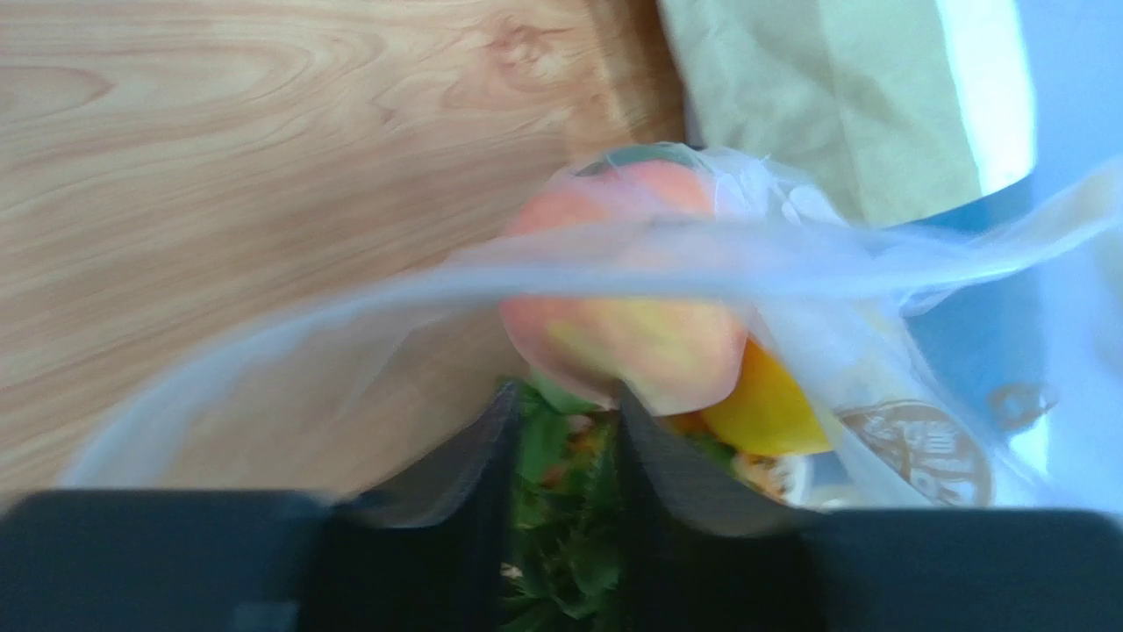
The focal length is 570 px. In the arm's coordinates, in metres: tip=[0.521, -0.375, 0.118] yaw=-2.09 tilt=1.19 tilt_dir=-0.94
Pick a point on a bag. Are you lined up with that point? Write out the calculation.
Bag: at (372, 365)
Where the gripper would land if it went straight down: (386, 393)
Error right in the image ≈ -0.007 m
Error up in the image ≈ 0.010 m
Image right, in the arm's axes = (cos(yaw), sin(yaw)) = (cos(-2.09), sin(-2.09)) = (-0.496, -0.868)
Image up, in the arm's axes = (-sin(yaw), cos(yaw)) = (0.868, -0.496)
Move = error right × image right + error up × image up = -0.007 × (-0.496, -0.868) + 0.010 × (0.868, -0.496) = (0.012, 0.001) m
Target = tip + move = (0.521, -0.375) + (0.012, 0.001) = (0.533, -0.374) m
Distance to move = √(0.012² + 0.001²) = 0.012 m
Lined up (within 0.02 m)? 0.012 < 0.02, so yes
